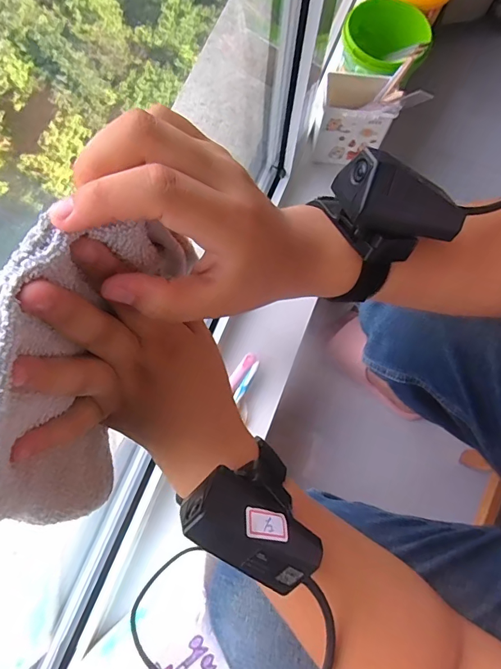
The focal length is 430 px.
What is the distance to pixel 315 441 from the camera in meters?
1.072

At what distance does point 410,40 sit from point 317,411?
2.639 feet

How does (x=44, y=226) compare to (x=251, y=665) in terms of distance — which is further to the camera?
(x=251, y=665)

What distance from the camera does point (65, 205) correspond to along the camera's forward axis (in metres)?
0.154

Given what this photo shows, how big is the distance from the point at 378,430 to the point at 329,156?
0.547 m

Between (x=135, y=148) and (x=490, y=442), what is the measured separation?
1.413 ft

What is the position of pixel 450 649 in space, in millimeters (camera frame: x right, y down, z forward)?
(113, 178, 243)

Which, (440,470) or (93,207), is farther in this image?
(440,470)

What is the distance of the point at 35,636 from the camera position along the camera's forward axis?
49.6cm

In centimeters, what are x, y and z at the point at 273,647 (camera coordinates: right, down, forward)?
(1.6, 21.3, 29.4)

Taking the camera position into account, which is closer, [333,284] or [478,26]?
[333,284]

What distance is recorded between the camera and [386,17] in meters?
0.706

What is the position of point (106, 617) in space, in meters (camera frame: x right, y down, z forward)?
(-0.188, 0.368, 0.562)

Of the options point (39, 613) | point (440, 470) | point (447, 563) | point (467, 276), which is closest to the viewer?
point (467, 276)

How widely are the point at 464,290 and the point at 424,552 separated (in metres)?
0.214

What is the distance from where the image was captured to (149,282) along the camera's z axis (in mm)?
186

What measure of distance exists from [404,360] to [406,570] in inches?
8.05

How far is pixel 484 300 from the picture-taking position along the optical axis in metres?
0.299

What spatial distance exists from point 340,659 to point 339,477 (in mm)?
718

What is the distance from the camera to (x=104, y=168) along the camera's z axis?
0.528 ft

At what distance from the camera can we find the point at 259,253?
197mm

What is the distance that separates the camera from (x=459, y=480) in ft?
2.699

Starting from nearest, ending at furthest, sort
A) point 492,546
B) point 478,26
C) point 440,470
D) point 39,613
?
1. point 492,546
2. point 39,613
3. point 440,470
4. point 478,26
